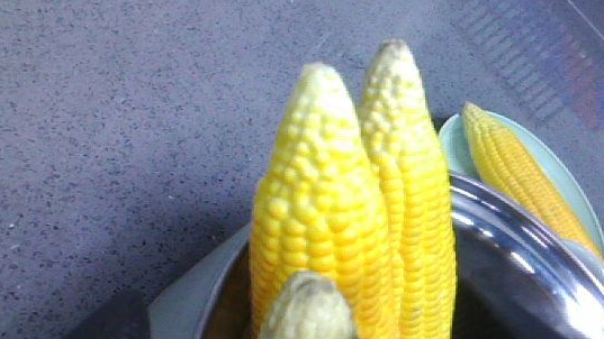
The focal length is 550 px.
Please report the offset of the corn from the fingertips as a signed x, y, z triple in inches along the camera axes x right, y down, z forward. 1.2, -1.7, 2.1
